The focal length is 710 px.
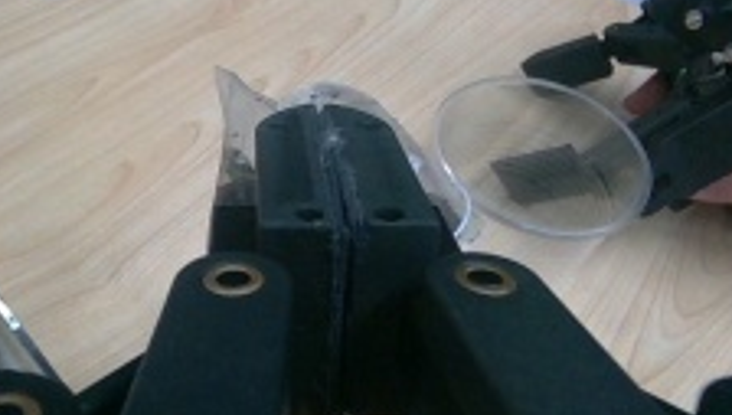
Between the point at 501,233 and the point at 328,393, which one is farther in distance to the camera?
the point at 501,233

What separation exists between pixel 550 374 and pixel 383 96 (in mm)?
331

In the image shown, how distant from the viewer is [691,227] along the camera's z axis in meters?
0.361

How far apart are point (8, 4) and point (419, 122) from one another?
25.5 cm

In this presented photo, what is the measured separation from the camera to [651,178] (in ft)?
0.979

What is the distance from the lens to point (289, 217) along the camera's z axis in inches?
3.32

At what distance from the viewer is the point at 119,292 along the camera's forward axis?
0.292 m

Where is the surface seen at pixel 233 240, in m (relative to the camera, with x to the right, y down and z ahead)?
(-0.018, 0.004, 0.093)

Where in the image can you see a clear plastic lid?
(540, 155)

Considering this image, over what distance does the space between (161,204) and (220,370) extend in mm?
274

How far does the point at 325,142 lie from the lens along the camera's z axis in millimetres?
108

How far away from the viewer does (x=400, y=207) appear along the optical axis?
0.087m

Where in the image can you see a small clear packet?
(240, 135)

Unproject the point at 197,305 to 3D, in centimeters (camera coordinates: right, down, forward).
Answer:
(-1.7, 1.0, 7.0)

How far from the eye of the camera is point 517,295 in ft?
0.252

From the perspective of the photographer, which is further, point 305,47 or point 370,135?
point 305,47

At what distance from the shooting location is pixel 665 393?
30.6 cm

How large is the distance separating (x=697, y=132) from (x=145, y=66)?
0.872 feet
